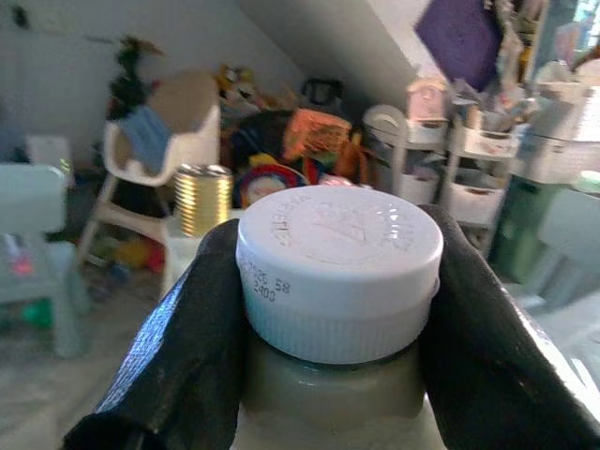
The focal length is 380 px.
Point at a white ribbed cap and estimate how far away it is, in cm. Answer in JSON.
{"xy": [338, 262], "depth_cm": 5.8}
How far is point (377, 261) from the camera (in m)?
0.059
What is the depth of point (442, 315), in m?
0.065
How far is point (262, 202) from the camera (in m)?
0.076
